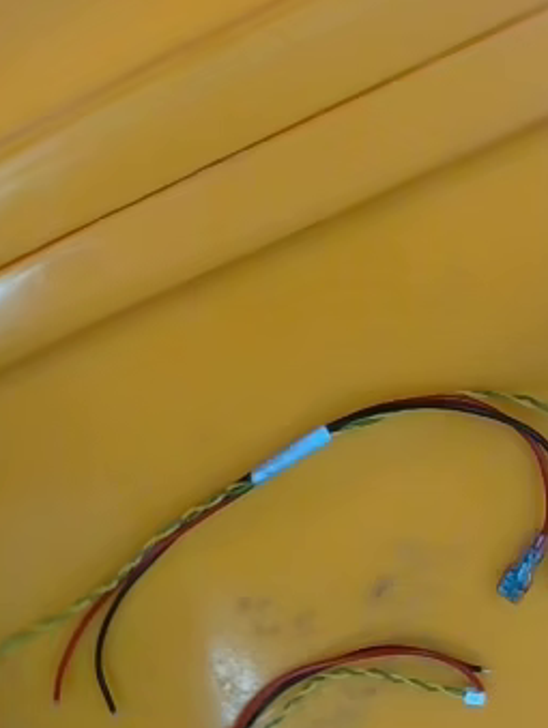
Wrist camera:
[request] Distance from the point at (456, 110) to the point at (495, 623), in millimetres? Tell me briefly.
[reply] About 161 mm apart.
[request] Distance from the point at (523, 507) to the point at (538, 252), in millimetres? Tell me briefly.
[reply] About 69 mm apart.
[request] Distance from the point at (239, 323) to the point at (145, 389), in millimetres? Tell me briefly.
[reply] About 30 mm apart.
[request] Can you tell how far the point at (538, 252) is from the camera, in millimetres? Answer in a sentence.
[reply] The depth is 202 mm.
